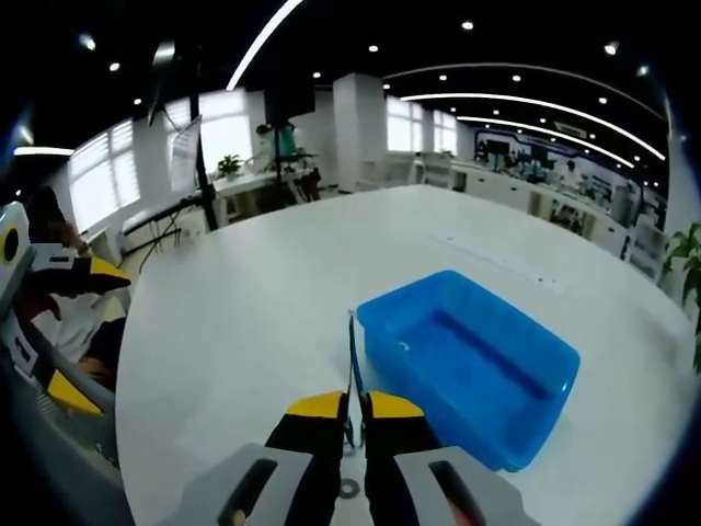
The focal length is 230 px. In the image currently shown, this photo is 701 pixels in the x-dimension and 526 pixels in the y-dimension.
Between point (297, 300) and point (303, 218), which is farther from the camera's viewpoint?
point (303, 218)

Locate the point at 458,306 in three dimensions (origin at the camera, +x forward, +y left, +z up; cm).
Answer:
(22.2, -10.9, -2.5)

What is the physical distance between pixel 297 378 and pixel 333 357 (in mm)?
39

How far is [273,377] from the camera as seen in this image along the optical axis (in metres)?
0.18

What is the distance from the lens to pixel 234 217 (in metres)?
3.20

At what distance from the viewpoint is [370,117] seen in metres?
3.35

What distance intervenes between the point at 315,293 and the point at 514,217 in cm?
69.6

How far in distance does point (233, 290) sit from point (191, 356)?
0.414 ft

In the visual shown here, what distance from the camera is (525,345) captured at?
0.16m

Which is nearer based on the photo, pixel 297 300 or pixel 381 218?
pixel 297 300

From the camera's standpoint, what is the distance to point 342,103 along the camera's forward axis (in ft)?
10.61

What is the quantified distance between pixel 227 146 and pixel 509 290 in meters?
4.49

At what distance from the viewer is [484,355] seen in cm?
18.9

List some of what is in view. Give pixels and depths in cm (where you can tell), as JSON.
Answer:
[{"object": "tweezers", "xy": [353, 363]}, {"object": "blue container", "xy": [471, 367], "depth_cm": 18.0}]

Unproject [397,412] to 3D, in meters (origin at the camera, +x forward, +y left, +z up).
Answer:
(0.081, -0.018, -0.052)

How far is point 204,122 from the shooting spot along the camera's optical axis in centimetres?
266.4

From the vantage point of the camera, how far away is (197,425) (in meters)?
0.13

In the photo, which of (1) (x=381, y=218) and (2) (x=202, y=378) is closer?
(2) (x=202, y=378)
